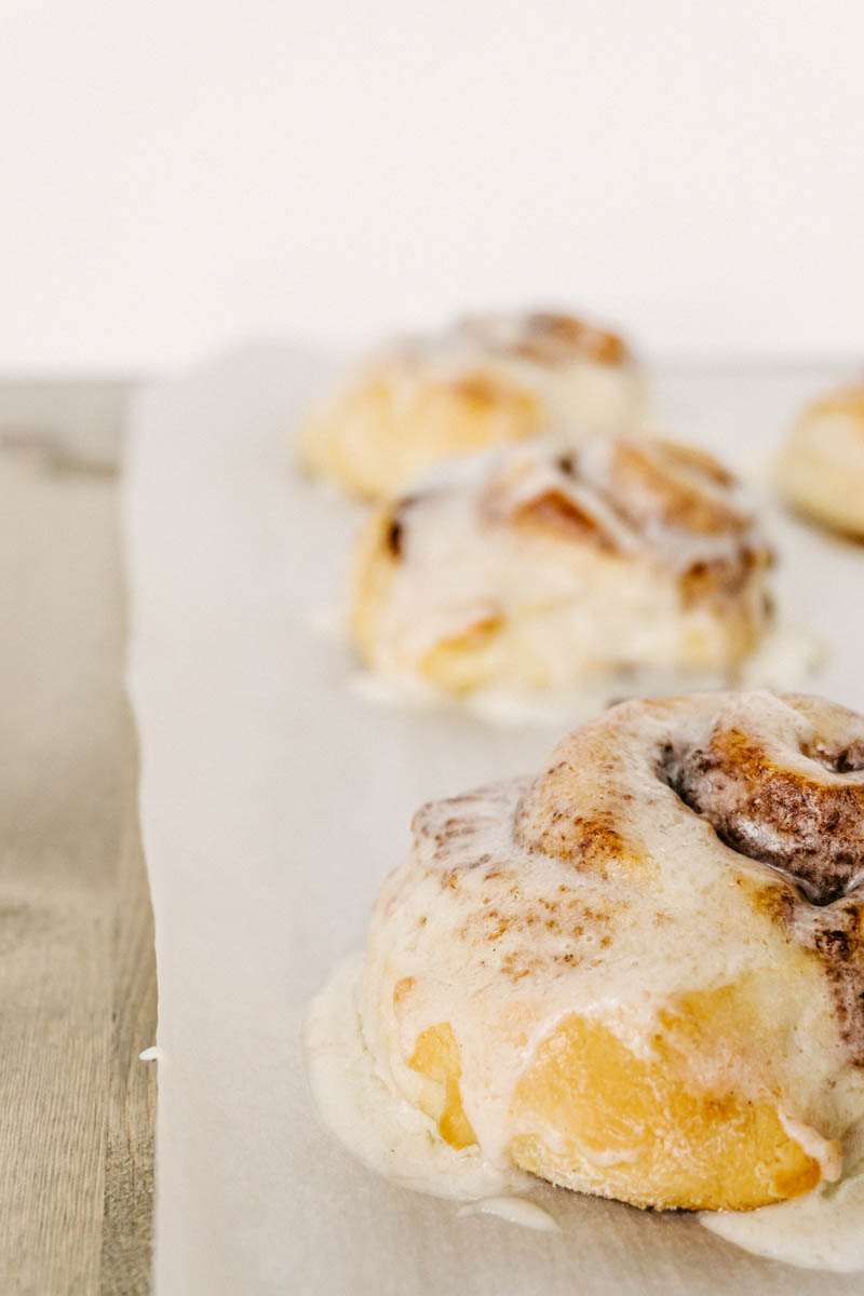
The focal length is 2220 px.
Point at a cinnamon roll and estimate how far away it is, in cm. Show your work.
Pixel: (563, 570)
Edge pixels: (356, 590), (768, 551)
Apparent size = √((768 - 356)² + (590 - 551)²) = 414 px
Real size ≈ 9.0 cm
Depth = focal length × real size / apparent size = 2220 × 9.0 / 414 = 48.3 cm
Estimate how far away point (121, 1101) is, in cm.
35.6
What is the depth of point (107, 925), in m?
0.397
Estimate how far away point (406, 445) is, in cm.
57.3
